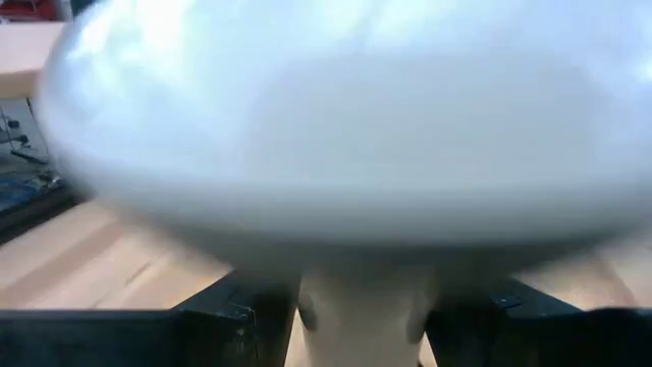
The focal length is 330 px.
Relative to the camera, the spot at pixel (119, 246) sits at a depth of 27.9 cm.
The spot at pixel (546, 296) and the spot at pixel (73, 260) are 31.9 cm apart.
Weighing the spot at pixel (9, 253) against the spot at pixel (546, 296) for camera distance, the nearer is the spot at pixel (546, 296).
Along the camera's viewing axis, the spot at pixel (90, 234) is 29.0 cm out.
The estimated depth of the spot at pixel (73, 260) from the camera is 26.1 cm.
Between the spot at pixel (38, 45) and the spot at pixel (576, 276), the nearer to the camera turns out to be the spot at pixel (576, 276).
